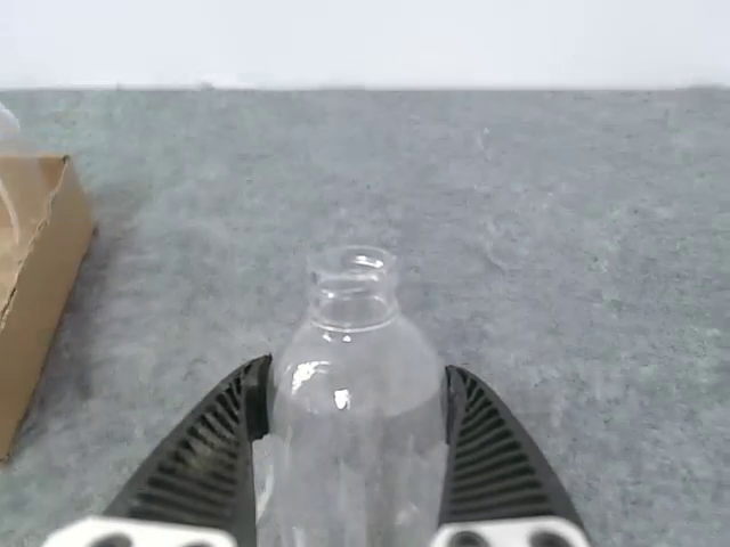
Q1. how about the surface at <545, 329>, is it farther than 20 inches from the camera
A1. no

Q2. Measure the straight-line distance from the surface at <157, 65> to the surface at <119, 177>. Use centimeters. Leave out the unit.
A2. 13.6

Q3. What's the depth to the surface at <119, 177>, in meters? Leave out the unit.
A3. 0.337

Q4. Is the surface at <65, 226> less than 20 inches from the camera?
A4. yes

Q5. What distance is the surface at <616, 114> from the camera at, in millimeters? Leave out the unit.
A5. 411

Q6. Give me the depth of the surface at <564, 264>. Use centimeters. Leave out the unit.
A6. 30.6

